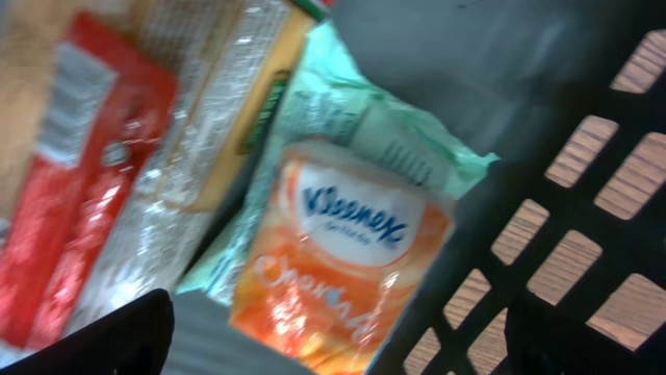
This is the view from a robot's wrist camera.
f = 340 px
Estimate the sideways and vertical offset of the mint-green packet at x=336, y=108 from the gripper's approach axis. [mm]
Right by 2 mm and up by 45 mm.

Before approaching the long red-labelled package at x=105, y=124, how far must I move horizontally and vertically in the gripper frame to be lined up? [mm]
Left by 63 mm and up by 47 mm.

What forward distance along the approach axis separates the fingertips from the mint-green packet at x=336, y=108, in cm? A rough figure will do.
About 5 cm.

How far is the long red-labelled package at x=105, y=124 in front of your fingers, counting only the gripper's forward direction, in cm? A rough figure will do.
About 2 cm.

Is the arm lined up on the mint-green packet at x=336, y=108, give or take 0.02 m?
No.

